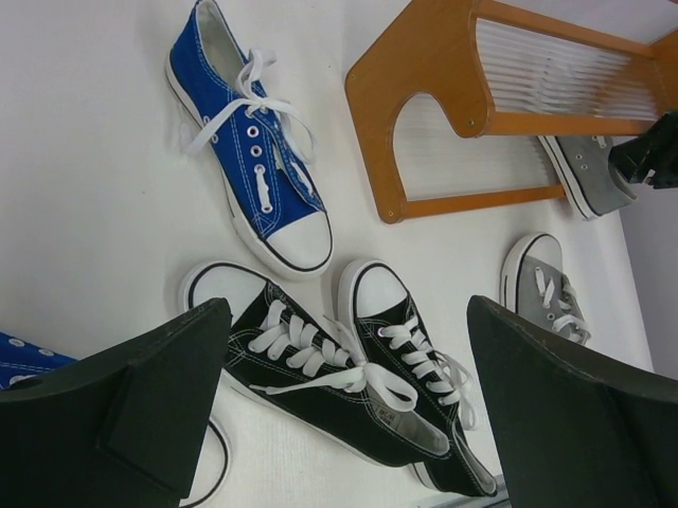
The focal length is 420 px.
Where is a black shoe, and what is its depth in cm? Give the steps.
Location: (283, 362)
Opposite edges: (182, 286), (429, 457)
Apparent size = √((429 - 182)² + (457 - 286)²) = 300 px
Physical size ≈ 24.2 cm
Depth = focal length · physical size / apparent size = 420 · 24.2 / 300 = 33.9 cm
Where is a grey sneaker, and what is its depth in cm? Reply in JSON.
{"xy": [535, 290], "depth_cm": 53.7}
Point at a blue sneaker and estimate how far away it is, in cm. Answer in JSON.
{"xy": [281, 221], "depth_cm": 36.9}
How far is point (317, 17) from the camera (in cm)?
49.8
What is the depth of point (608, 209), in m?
0.625
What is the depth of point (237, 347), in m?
0.330
